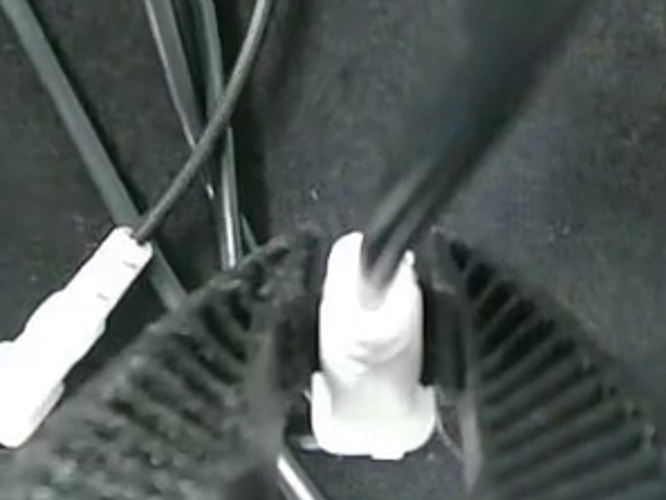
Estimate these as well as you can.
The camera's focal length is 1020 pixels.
distance from camera to pixel x=606, y=25?
Options: 0.650 metres | 0.087 metres | 0.332 metres | 0.170 metres
-> 0.170 metres
I'd like the distance from the camera to the slim white plug at x=37, y=362.
Options: 0.354 metres | 0.046 metres | 0.180 metres | 0.091 metres
-> 0.180 metres
Is the small white plug at x=373, y=368 at less than 0.3 metres from the camera?
Options: Yes | No
-> Yes
If I drew a straight line from the small white plug at x=373, y=368 to the slim white plug at x=37, y=362, how long would it be?
Options: 0.611 metres | 0.302 metres | 0.149 metres | 0.074 metres
-> 0.074 metres
Kindly provide the distance between pixel x=407, y=344 and pixel x=512, y=167.
Options: 0.130 metres | 0.058 metres | 0.194 metres | 0.087 metres
-> 0.058 metres
How much more distant than pixel x=407, y=344 is pixel x=584, y=310?
Options: 0.048 metres | 0.014 metres | 0.026 metres | 0.007 metres
-> 0.048 metres
More than 0.098 metres between the camera and pixel x=389, y=84?
Options: No | Yes
-> Yes
